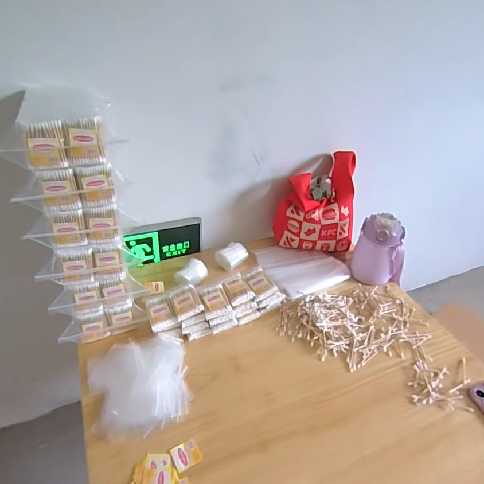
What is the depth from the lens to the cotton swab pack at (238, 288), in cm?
80.8
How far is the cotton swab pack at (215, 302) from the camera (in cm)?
78.0
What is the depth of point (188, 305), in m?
0.76
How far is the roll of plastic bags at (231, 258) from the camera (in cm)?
96.3
